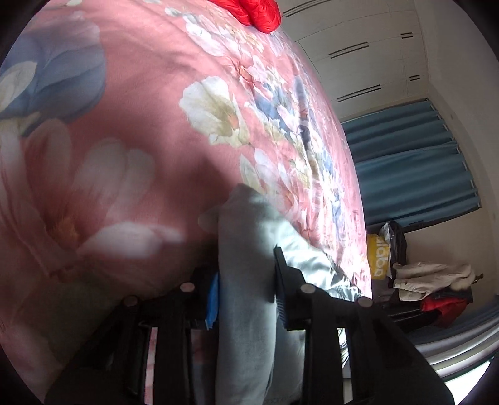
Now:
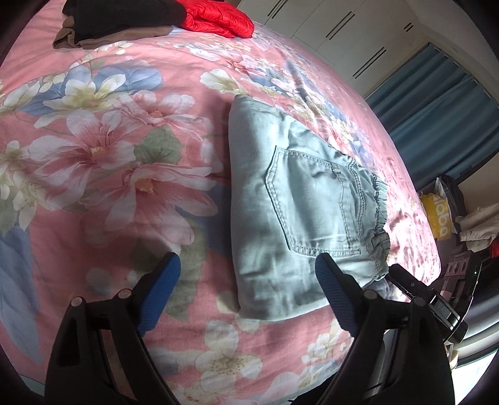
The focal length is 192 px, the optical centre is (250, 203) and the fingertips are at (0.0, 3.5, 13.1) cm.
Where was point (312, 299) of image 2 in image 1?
out of view
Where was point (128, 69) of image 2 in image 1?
[50, 48]
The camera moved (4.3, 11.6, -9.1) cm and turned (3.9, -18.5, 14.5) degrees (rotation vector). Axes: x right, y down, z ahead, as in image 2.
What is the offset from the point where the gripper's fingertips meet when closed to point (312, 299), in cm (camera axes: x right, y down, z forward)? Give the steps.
Same point in image 1: out of view, so can't triangulate
Depth ≈ 11.8 cm
Right of the camera ≈ 4.4 cm
Down from the camera ≈ 6.7 cm
Offset = (right, down, depth) − fingertips = (4.4, 6.7, 11.8) − (0.0, 3.5, 13.1) = (4.4, 3.2, -1.3) cm
If I closed now, would that point be between the fingertips? no
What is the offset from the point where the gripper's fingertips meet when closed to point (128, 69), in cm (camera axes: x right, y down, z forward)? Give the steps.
Same point in image 1: (50, 48)
Lens distortion: too large to triangulate
Depth ≈ 16.1 cm
Right of the camera ≈ -15.5 cm
Down from the camera ≈ -17.1 cm
Offset = (right, down, depth) − fingertips = (-15.5, -17.1, 16.1) − (0.0, 3.5, 13.1) = (-15.5, -20.6, 3.0) cm
If I closed now, would that point be between the fingertips? no
